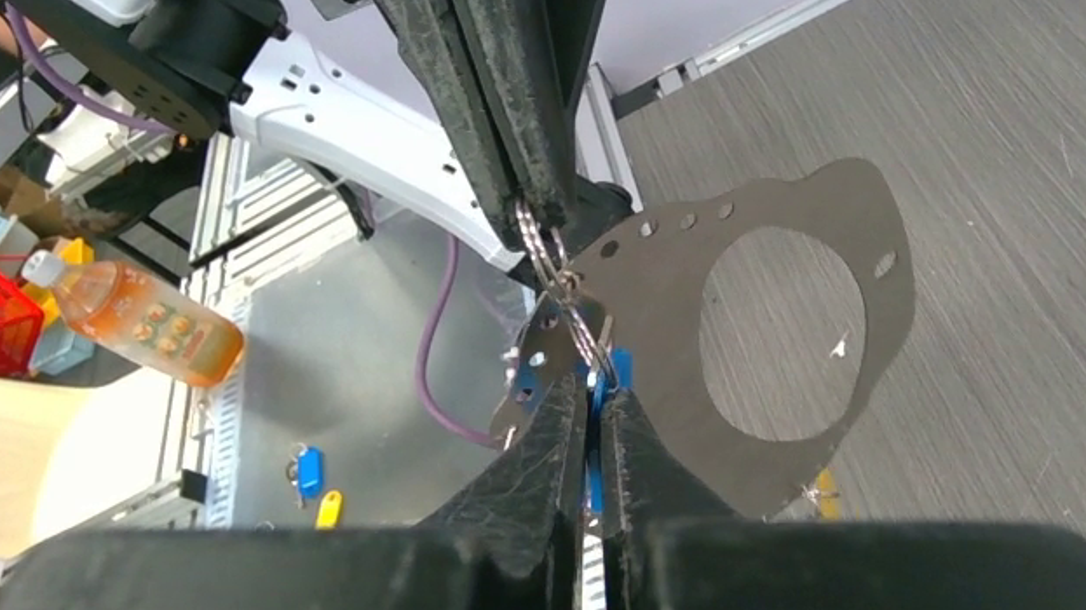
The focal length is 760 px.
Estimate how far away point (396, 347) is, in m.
0.71
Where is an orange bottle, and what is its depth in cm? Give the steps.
Position in the image: (122, 307)
Edge pixels: (113, 349), (150, 274)
Span in pixels = √((150 - 113)² + (349 - 274)²) = 84 px
True span ≈ 7.7 cm
Distance = focal length × true span / span in pixels = 760 × 7.7 / 84 = 69.7 cm
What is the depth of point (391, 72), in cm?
74.6
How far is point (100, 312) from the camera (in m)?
0.69
